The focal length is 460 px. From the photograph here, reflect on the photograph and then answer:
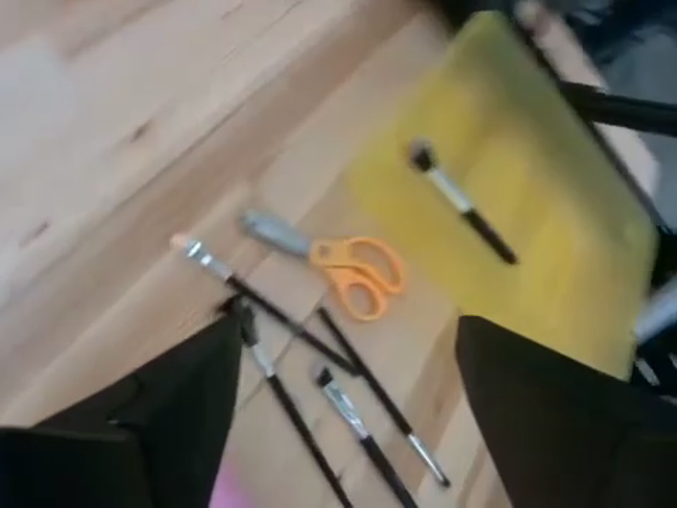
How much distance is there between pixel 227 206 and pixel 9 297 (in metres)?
0.122

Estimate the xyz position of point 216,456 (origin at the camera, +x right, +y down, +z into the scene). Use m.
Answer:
(-0.024, 0.039, 0.086)

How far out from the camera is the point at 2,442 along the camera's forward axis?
0.108ft

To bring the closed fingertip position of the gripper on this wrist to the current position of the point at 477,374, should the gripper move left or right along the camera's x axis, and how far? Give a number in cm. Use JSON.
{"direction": "right", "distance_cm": 2.5}

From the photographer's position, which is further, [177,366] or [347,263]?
[347,263]

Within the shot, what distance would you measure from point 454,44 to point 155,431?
45.0 cm

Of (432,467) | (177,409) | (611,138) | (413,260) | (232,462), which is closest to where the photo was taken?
(177,409)

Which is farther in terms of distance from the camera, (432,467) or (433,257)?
(433,257)

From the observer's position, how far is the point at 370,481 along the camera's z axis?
0.283 m

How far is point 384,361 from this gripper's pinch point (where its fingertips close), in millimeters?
209

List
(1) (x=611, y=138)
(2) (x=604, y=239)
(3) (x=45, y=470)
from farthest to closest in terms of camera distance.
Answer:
(1) (x=611, y=138)
(2) (x=604, y=239)
(3) (x=45, y=470)

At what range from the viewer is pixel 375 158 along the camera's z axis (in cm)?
35.0

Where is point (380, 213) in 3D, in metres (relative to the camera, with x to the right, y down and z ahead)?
(0.030, -0.029, 0.338)

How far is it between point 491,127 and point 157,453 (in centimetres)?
44.0

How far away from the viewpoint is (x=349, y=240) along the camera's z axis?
0.313 metres

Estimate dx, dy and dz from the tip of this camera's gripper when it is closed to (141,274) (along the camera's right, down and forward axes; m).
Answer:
(-0.109, -0.009, 0.127)

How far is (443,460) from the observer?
0.318 m

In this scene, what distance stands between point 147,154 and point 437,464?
27.3cm

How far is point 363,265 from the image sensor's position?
1.026 feet

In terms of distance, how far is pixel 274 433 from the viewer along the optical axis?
256 millimetres

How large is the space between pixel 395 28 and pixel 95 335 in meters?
0.342

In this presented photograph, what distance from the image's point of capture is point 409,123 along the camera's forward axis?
380 mm

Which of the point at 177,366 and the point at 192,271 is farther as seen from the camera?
the point at 192,271

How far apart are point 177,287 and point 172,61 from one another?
141 mm

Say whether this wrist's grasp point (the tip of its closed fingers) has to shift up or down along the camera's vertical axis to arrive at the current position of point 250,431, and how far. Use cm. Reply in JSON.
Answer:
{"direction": "down", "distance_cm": 7.8}

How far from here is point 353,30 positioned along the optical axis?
37.1 cm

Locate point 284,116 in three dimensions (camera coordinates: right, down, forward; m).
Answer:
(-0.038, -0.094, 0.313)
